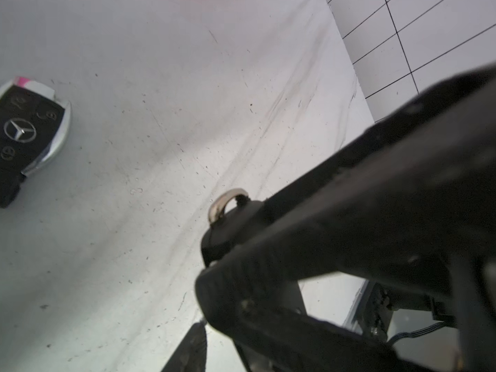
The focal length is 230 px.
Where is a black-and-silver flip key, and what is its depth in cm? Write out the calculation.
Location: (23, 120)
Endpoints: (2, 207), (32, 80)
Apparent size = √((32 − 2)² + (207 − 80)²) = 130 px
Physical size ≈ 7.3 cm
Depth = focal length × physical size ÷ apparent size = 230 × 7.3 ÷ 130 = 12.9 cm
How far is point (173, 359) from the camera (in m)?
0.073
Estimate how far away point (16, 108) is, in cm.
13.1
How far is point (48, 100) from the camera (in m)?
0.141
